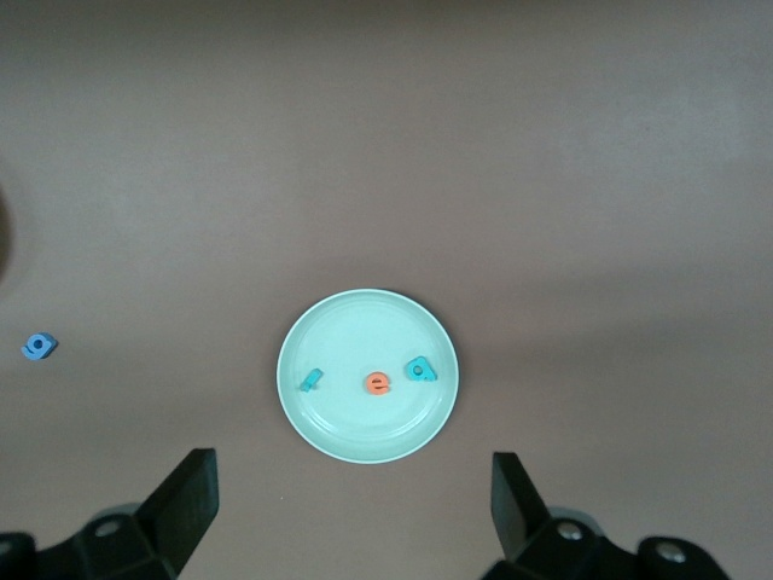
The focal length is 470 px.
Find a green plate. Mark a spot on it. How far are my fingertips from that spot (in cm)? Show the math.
Where the fingertips would meet: pixel (358, 462), depth ≈ 16.4 cm
Green plate: pixel (358, 332), depth ≈ 52.3 cm
Ahead = object depth - fingertip depth = 52.3 - 16.4 = 35.9 cm
Right of the fingertips ≈ -2.4 cm
Down from the fingertips ≈ -1.4 cm
Distance = sqrt(ahead^2 + right^2 + down^2) = sqrt(35.9^2 + (-2.4)^2 + (-1.4)^2) = 36.0 cm
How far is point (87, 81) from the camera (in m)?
0.49
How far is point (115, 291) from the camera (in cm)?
52.3
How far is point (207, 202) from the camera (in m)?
0.51
